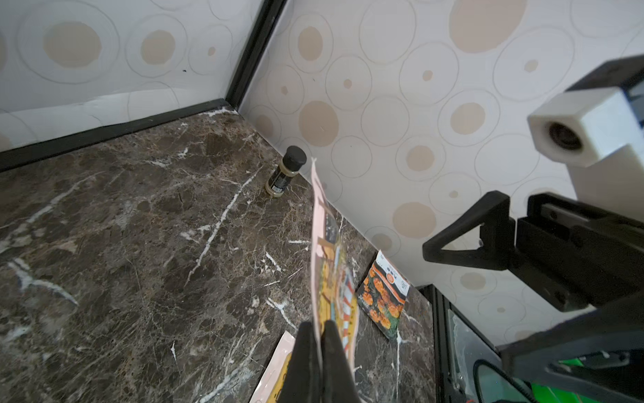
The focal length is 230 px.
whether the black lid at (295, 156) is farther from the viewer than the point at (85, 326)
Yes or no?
yes

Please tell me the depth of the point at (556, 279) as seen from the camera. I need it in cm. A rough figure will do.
17cm

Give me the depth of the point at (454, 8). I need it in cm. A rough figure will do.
40cm

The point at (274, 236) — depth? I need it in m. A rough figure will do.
0.43m

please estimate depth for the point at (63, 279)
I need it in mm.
234mm

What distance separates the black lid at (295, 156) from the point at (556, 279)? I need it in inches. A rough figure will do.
14in

